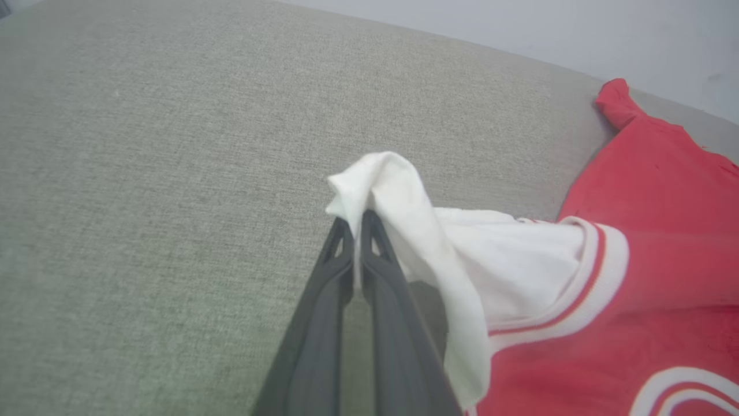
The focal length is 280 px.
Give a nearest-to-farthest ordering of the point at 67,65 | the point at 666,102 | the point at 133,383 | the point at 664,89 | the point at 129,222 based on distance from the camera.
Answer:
the point at 133,383, the point at 129,222, the point at 67,65, the point at 666,102, the point at 664,89

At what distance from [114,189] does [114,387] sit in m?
0.092

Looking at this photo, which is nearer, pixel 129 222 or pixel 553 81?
pixel 129 222

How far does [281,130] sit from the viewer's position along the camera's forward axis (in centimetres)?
18.0

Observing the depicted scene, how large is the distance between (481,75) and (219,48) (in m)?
0.242

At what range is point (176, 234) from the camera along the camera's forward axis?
5.19 inches

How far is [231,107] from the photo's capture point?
0.609ft

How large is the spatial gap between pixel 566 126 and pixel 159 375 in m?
0.324

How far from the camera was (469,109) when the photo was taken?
233 mm

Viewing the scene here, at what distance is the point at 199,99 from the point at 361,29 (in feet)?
0.665

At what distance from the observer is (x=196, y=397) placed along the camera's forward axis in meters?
0.103

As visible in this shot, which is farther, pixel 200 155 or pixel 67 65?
pixel 67 65

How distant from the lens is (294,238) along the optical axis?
5.53 inches

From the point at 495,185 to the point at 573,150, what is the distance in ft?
0.326

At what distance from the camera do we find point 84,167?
0.469 ft

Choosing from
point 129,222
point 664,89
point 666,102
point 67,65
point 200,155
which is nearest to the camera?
point 129,222

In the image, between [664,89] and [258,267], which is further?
[664,89]

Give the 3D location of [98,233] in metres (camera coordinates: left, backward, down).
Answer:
(0.124, -0.126, 0.016)

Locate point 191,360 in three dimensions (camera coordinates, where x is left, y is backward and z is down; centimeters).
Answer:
(6.8, -10.8, 6.3)

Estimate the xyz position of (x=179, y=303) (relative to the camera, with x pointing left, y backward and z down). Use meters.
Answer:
(0.079, -0.117, 0.044)

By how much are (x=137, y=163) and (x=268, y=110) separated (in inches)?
3.21

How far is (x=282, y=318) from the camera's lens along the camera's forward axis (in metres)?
0.121

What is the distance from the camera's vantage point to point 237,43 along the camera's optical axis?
240 millimetres
